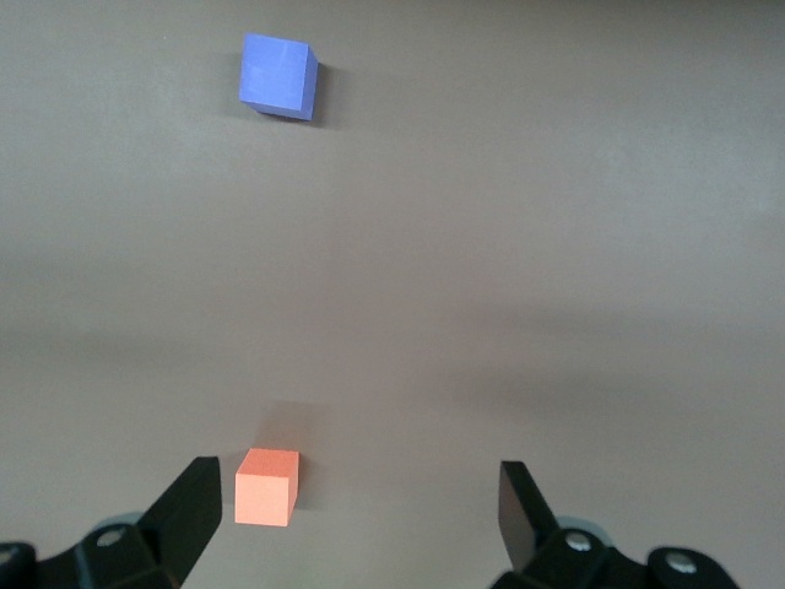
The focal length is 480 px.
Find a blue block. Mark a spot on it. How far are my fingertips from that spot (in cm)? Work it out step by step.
Where the fingertips would meet: at (364, 469), depth ≈ 16.4 cm
Blue block: at (279, 70), depth ≈ 44.1 cm
Forward = object depth - fingertip depth = 44.1 - 16.4 = 27.7 cm
Right of the fingertips ≈ -9.8 cm
Down from the fingertips ≈ -27.1 cm
Total distance = sqrt(forward^2 + right^2 + down^2) = sqrt(27.7^2 + (-9.8)^2 + (-27.1)^2) = 40.0 cm
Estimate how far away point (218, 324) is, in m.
0.554
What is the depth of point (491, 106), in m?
0.509
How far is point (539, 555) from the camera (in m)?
0.102
